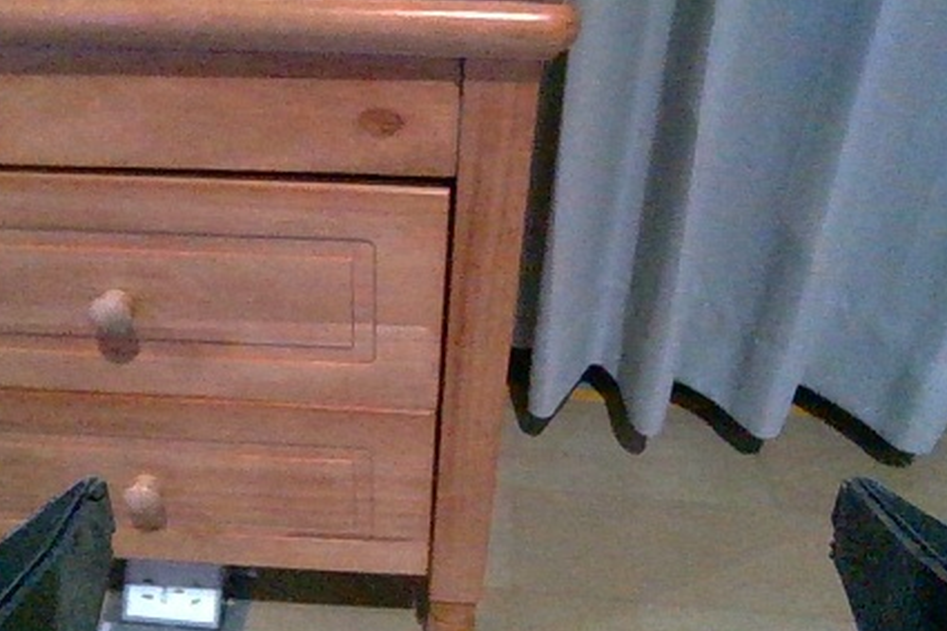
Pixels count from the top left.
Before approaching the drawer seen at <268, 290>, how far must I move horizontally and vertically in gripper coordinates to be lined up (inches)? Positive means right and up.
(-3.2, -7.0)
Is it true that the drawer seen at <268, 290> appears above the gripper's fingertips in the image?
yes
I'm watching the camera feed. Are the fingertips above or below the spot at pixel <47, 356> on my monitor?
below
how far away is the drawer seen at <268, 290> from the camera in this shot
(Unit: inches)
20.2
